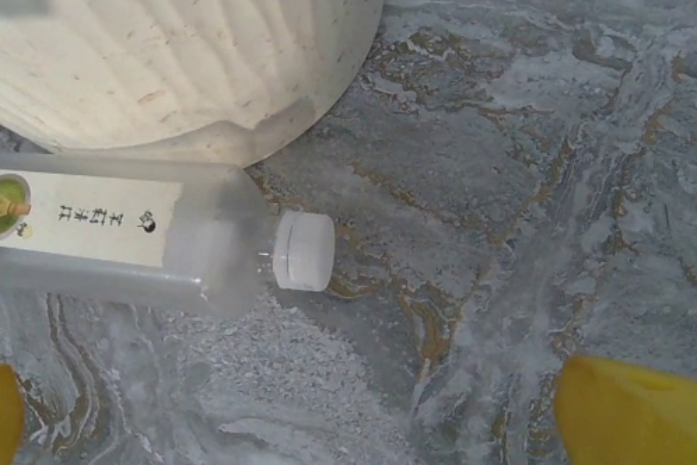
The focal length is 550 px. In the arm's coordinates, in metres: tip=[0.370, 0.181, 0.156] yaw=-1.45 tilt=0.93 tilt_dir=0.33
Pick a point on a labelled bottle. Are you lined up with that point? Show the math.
Labelled bottle: pixel (171, 236)
Where the gripper would land if it went straight down: (382, 420)
Error right in the image ≈ -0.064 m
Error up in the image ≈ 0.061 m
Image right, in the arm's axes = (cos(yaw), sin(yaw)) = (cos(-1.45), sin(-1.45)) = (0.121, -0.993)
Image up, in the arm's axes = (-sin(yaw), cos(yaw)) = (0.993, 0.121)
Move = error right · image right + error up · image up = -0.064 · (0.121, -0.993) + 0.061 · (0.993, 0.121) = (0.053, 0.071) m
New position = tip + move = (0.370, 0.181) + (0.053, 0.071) = (0.423, 0.252) m
Length of the move = √(0.053² + 0.071²) = 0.089 m
Lined up (within 0.02 m)? 0.089 ≥ 0.02, so no
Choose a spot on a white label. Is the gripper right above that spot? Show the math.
White label: pixel (83, 216)
Where the gripper would land if it went straight down: (382, 420)
Error right in the image ≈ -0.102 m
Error up in the image ≈ 0.074 m
Image right, in the arm's axes = (cos(yaw), sin(yaw)) = (cos(-1.45), sin(-1.45)) = (0.121, -0.993)
Image up, in the arm's axes = (-sin(yaw), cos(yaw)) = (0.993, 0.121)
Move = error right · image right + error up · image up = -0.102 · (0.121, -0.993) + 0.074 · (0.993, 0.121) = (0.061, 0.110) m
New position = tip + move = (0.370, 0.181) + (0.061, 0.110) = (0.431, 0.291) m
Length of the move = √(0.061² + 0.110²) = 0.126 m
Lined up (within 0.02 m)? 0.126 ≥ 0.02, so no
